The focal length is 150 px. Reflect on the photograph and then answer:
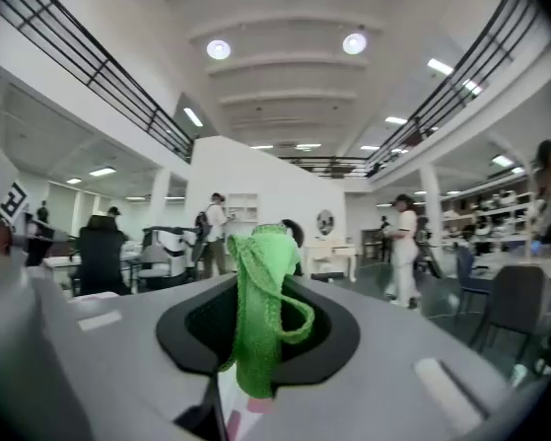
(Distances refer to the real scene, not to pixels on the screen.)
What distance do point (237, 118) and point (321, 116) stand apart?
341.5 cm

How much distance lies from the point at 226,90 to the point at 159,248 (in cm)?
528.1

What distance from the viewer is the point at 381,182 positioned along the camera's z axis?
3841 mm

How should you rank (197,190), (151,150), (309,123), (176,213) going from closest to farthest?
(151,150) < (197,190) < (176,213) < (309,123)

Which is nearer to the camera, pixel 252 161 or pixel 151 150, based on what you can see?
pixel 151 150

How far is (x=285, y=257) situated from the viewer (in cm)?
10.3

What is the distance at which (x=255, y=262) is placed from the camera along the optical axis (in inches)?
3.76

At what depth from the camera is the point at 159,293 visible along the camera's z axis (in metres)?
0.064

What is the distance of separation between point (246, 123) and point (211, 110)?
165.6 cm

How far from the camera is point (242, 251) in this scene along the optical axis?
9.8cm

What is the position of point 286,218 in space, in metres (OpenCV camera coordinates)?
(0.237, -0.041, 3.220)

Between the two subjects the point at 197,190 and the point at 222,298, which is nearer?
the point at 222,298

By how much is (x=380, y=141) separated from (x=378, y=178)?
93.77 inches

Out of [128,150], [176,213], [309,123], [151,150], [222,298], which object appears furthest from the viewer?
[309,123]

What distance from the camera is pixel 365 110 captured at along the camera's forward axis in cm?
381.4

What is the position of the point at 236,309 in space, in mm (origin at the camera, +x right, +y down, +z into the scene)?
(-26, 62, 93)

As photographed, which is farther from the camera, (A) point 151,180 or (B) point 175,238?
(A) point 151,180

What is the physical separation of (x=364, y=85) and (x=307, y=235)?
16.671 ft

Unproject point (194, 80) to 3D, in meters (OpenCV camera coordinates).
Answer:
(-2.347, -4.117, 2.865)

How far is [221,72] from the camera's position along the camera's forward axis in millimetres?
3121

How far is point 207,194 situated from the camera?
3.281 metres

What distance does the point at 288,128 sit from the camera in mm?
5466

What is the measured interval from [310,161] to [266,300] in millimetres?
5391
